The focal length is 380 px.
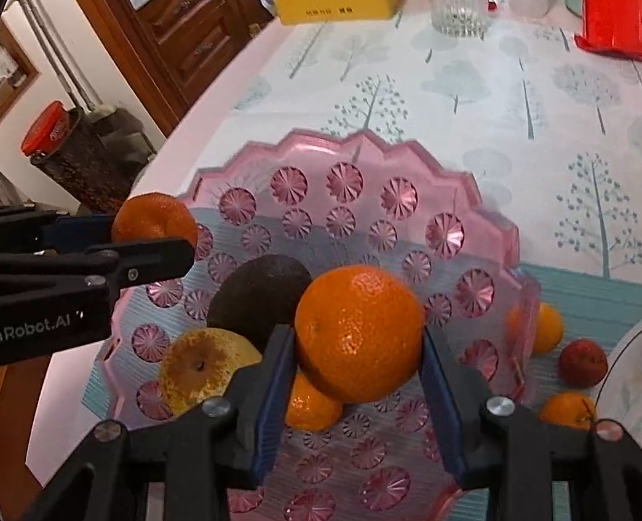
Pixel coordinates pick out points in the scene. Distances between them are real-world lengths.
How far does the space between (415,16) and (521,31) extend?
15.3 cm

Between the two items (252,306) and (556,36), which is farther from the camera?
(556,36)

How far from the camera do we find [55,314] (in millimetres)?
87

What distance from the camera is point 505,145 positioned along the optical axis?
30.1cm

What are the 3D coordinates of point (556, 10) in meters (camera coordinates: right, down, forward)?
(0.353, -0.380, 0.394)

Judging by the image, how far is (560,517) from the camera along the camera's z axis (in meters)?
0.163

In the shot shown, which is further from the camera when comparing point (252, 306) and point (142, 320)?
point (142, 320)

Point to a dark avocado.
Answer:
[257, 293]

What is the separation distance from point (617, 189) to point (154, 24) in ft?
4.497

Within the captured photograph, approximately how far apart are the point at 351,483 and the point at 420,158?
7.99 inches

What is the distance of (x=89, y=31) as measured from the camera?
869 mm

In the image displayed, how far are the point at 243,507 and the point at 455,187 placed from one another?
0.229 meters

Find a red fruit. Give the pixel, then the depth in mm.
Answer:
(582, 360), 186 mm

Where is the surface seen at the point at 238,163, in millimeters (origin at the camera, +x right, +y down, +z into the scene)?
(-65, -74, 280)

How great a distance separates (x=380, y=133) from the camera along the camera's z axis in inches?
13.50

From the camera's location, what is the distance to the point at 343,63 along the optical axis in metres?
0.417

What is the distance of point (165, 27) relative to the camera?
1071 mm

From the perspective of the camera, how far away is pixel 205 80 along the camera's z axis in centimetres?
133.0

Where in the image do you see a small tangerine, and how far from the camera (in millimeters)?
(312, 407), 204 millimeters

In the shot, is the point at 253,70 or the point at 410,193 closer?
the point at 410,193
